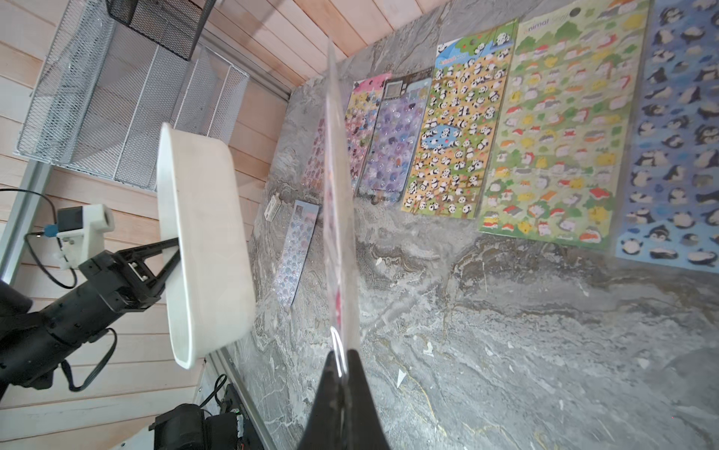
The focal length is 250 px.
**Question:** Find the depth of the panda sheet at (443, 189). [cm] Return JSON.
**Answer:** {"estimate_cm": 30.9}

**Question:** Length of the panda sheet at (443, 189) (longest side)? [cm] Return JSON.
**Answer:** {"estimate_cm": 22.4}

